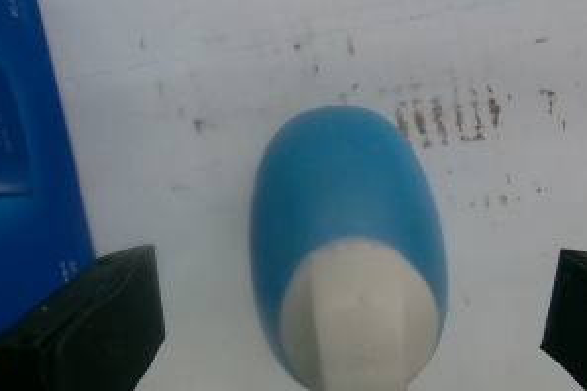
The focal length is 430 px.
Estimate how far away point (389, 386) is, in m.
0.080
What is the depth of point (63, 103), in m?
0.264
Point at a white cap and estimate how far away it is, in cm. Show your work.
Location: (358, 327)
Edges: (304, 385), (418, 271)
Span in the image = √((418 − 304)² + (385 − 271)²) = 161 px
Real span ≈ 3.2 cm
Distance = focal length × real span / span in the image = 430 × 3.2 / 161 = 8.5 cm
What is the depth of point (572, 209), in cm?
26.8
